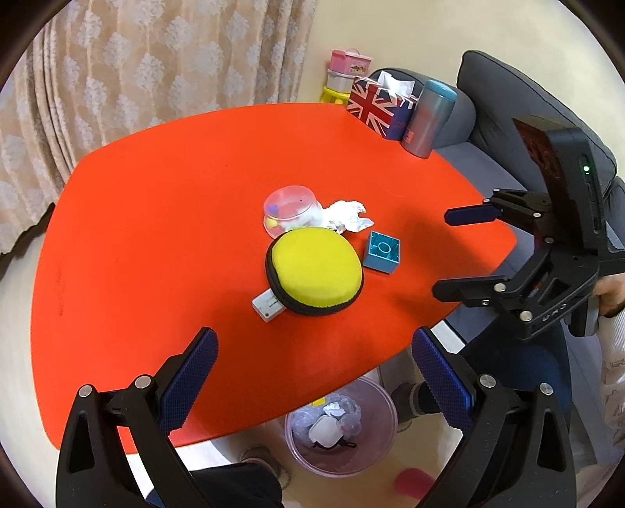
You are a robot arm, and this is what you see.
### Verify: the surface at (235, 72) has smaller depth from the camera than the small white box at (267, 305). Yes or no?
No

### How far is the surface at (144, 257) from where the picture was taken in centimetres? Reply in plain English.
The camera is 19.3 centimetres from the surface at (144, 257).

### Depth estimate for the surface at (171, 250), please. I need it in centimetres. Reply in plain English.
Roughly 20.4 centimetres from the viewpoint.

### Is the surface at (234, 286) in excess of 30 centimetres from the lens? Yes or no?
No

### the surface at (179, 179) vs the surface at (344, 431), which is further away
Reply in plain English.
The surface at (344, 431) is more distant.

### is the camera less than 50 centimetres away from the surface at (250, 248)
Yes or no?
Yes

